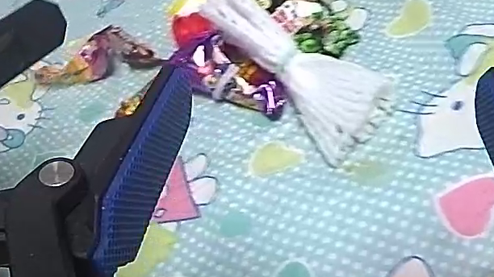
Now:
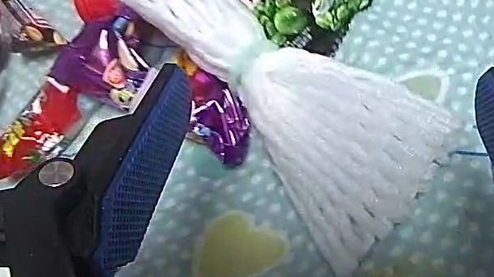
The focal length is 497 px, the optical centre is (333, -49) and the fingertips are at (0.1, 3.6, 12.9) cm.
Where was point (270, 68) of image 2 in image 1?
[302, 62]
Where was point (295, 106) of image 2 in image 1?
[314, 78]
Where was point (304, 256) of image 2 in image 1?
[313, 159]
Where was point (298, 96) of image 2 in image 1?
[315, 73]
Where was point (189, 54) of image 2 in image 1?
[252, 56]
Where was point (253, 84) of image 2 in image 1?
[291, 70]
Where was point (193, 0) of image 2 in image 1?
[261, 26]
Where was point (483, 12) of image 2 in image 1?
[422, 46]
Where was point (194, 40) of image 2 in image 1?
[260, 47]
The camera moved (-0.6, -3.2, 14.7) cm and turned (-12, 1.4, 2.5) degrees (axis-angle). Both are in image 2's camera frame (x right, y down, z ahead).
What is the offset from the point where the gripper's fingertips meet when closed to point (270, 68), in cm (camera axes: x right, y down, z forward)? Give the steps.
Same point in image 1: (302, 62)
Lens distortion: small
Without the rotation = (302, 62) rotated by (12, -1.4, -2.5) degrees = (293, -42)
Parallax in y = -42 - 68 = -110 px
Pixels from centre = -42 - (-49) = 7 px
Depth = (focal length · move down - pixels from centre · move ahead) / parallax = (497 · (-3.2) - 7 · 14.7) / (-110) = (-1590.4 - 102.9) / (-110) = -1693.3 / (-110) = 15.4 cm
Right of the camera = (x - centre x) · depth / focal length = (270 - 333) · 15.4 / 497 = -2.0 cm
Down from the camera = (y - centre y) · depth / focal length = (68 - (-49)) · 15.4 / 497 = 3.6 cm
Offset = (right, down, depth) - fingertips = (-2.0, 3.6, 15.4) - (0.1, 3.6, 12.9) = (-2.1, 0.0, 2.5) cm
Between the fingers? no
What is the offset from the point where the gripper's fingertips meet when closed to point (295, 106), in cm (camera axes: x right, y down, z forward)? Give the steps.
Same point in image 1: (314, 78)
Lens distortion: small
Without the rotation = (314, 78) rotated by (12, -1.4, -2.5) degrees = (306, -28)
Parallax in y = -28 - 106 = -134 px
Pixels from centre = -28 - (-49) = 21 px
Depth = (focal length · move down - pixels from centre · move ahead) / parallax = (497 · (-3.2) - 21 · 14.7) / (-134) = (-1590.4 - 308.7) / (-134) = -1899.1 / (-134) = 14.2 cm
Right of the camera ≈ -1.1 cm
Down from the camera ≈ 4.6 cm
Offset = (right, down, depth) - fingertips = (-1.1, 4.6, 14.2) - (0.1, 3.6, 12.9) = (-1.2, 1.0, 1.3) cm
Between the fingers? maybe
